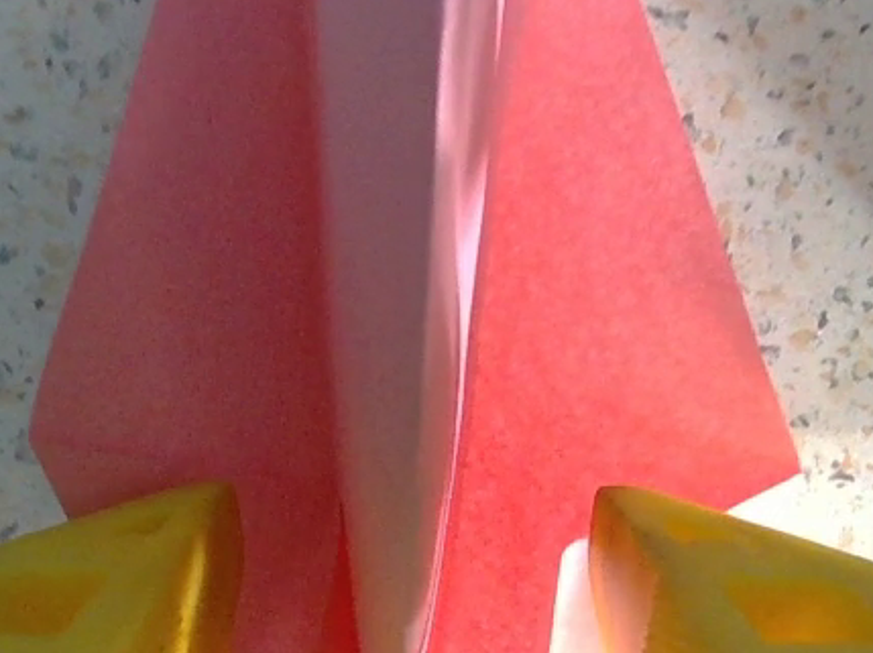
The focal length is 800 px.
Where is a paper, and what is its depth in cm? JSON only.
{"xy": [399, 76], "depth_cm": 11.7}
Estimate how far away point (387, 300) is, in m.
0.116
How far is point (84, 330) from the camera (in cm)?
11.8
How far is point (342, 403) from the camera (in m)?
0.118
